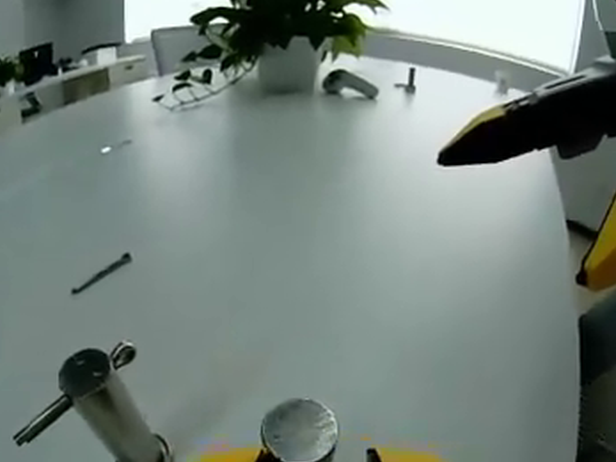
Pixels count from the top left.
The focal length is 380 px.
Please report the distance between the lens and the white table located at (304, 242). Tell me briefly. The white table located at (304, 242) appears at a camera distance of 28.2 cm.
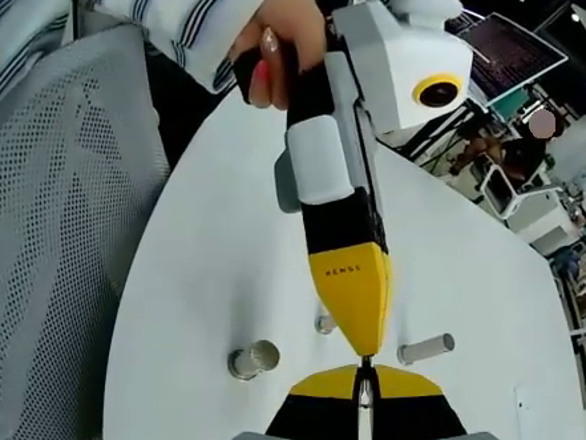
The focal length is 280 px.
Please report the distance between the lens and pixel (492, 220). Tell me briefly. Pixel (492, 220) appears at a camera distance of 60.9 cm.
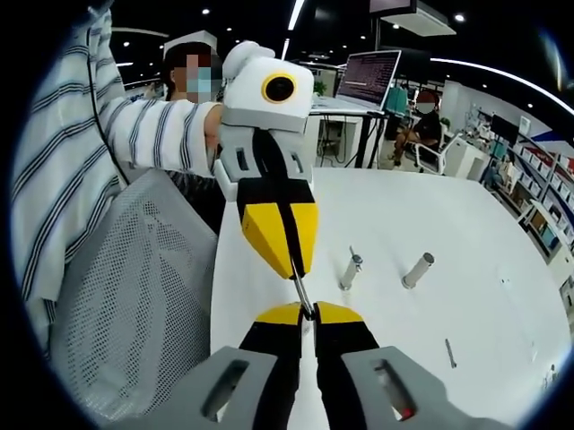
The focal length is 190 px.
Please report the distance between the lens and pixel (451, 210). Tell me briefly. Pixel (451, 210) appears at a camera distance of 43.1 cm.
